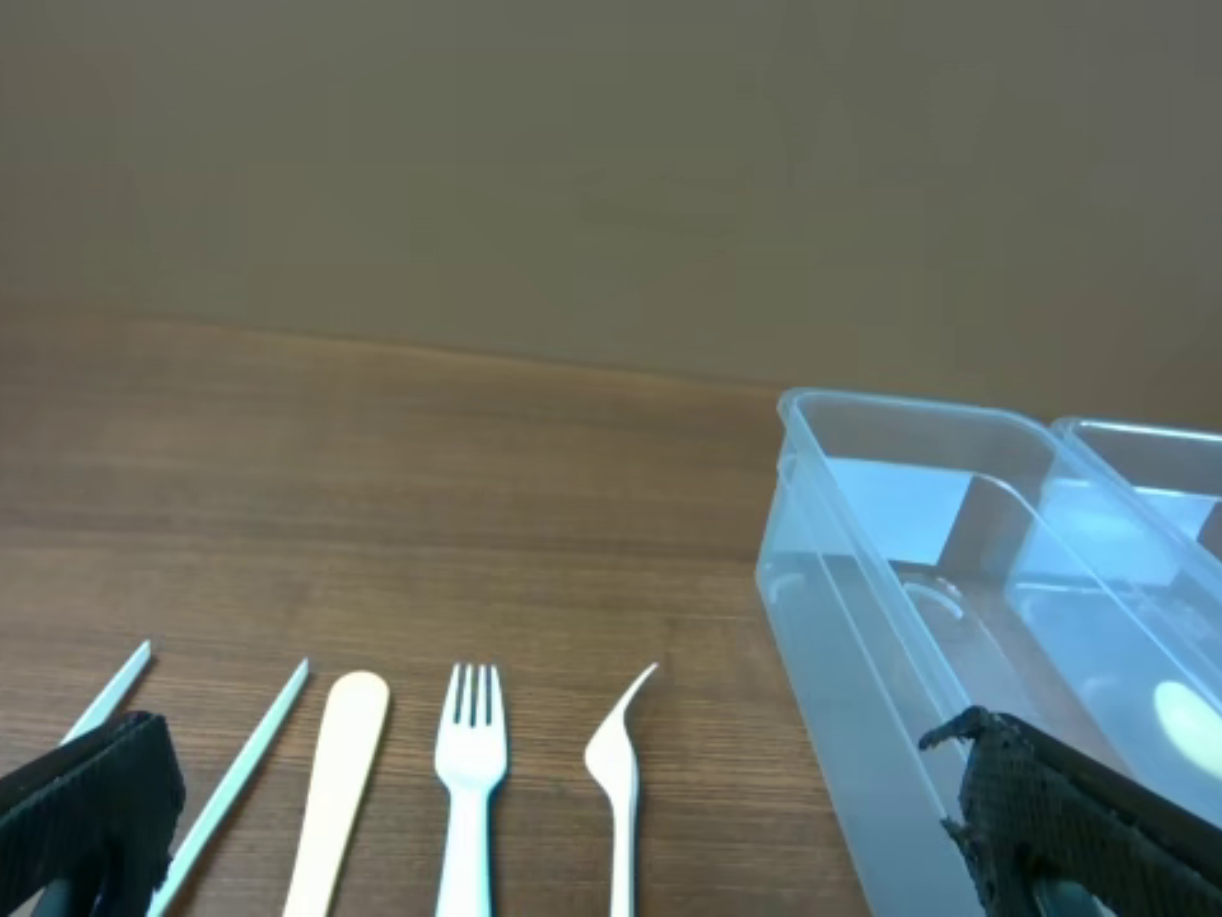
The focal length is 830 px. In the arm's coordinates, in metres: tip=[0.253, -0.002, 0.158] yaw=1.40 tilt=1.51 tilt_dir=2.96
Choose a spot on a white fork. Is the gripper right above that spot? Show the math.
White fork: at (474, 752)
Where the gripper would land: below the image
Gap right in the image ≈ -0.013 m
Gap up in the image ≈ 0.143 m
Image right, in the arm's axes = (cos(yaw), sin(yaw)) = (cos(1.40), sin(1.40)) = (0.170, 0.985)
Image up, in the arm's axes = (-sin(yaw), cos(yaw)) = (-0.985, 0.170)
Move = gap right × image right + gap up × image up = -0.013 × (0.170, 0.985) + 0.143 × (-0.985, 0.170) = (-0.143, 0.012) m
Goal = tip + move = (0.253, -0.002) + (-0.143, 0.012) = (0.110, 0.010) m
Length of the move = √((-0.143)² + 0.012²) = 0.144 m
Lined up (within 0.02 m)? 0.144 ≥ 0.02, so no
